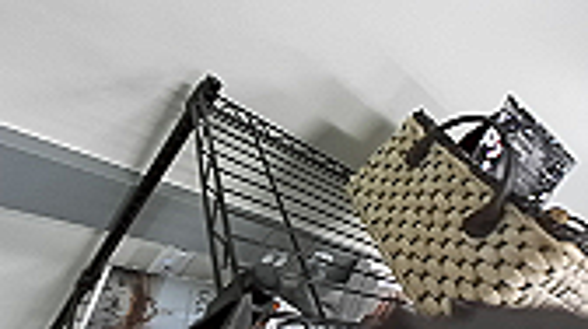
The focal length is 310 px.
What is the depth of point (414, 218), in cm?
40.4
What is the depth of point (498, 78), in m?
0.69
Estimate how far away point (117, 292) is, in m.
0.57
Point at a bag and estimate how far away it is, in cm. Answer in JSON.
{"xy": [467, 250], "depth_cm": 34.2}
